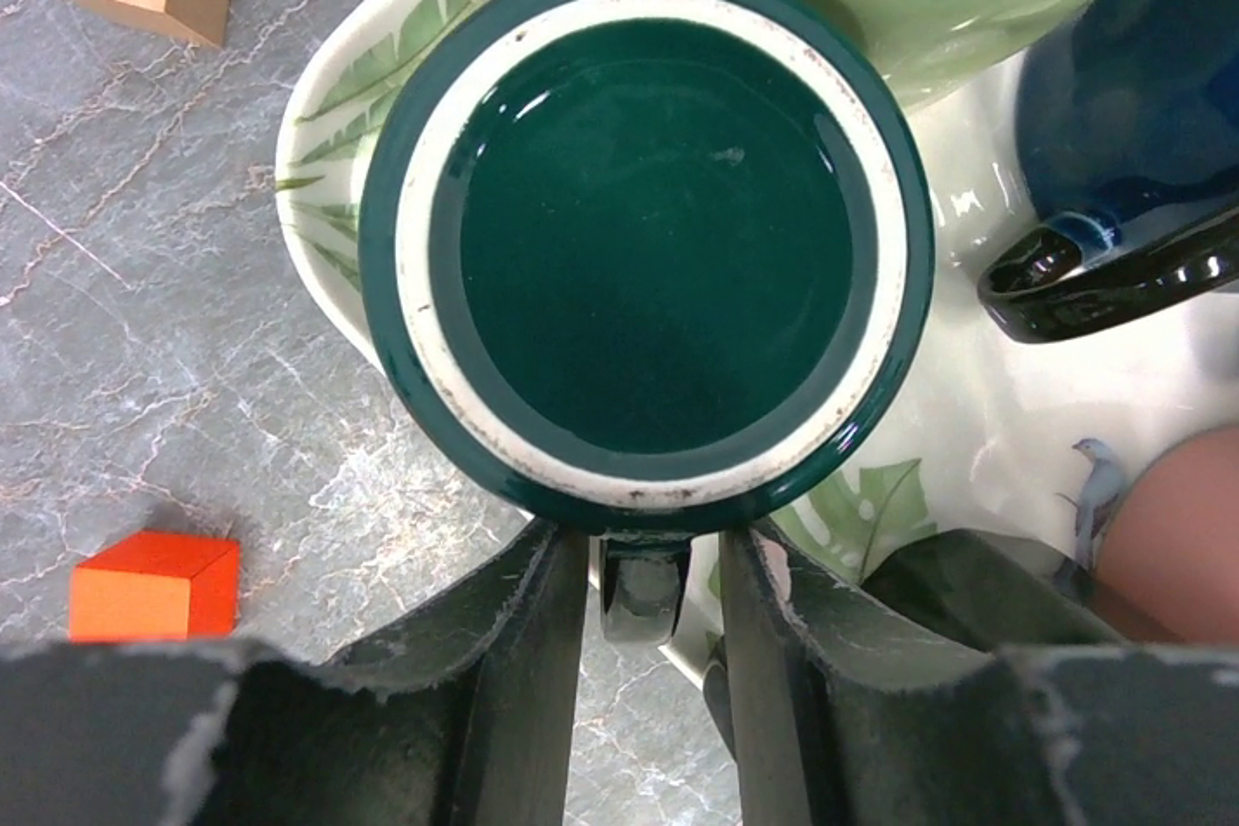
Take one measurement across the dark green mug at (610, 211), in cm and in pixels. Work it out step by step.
True span ~ 7.9 cm
Opposite edges: (441, 42), (850, 451)
Span in the image = sqrt((850 - 441)**2 + (451 - 42)**2) = 578 px
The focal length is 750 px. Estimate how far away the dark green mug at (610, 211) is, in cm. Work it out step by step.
Depth = focal length * true span / span in the image = 750 * 7.9 / 578 = 10.3 cm
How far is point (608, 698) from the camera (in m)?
0.209
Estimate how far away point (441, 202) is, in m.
0.100
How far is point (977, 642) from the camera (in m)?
0.158
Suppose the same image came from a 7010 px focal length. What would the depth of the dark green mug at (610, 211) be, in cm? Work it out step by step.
Depth = focal length * true span / span in the image = 7010 * 7.9 / 578 = 95.8 cm
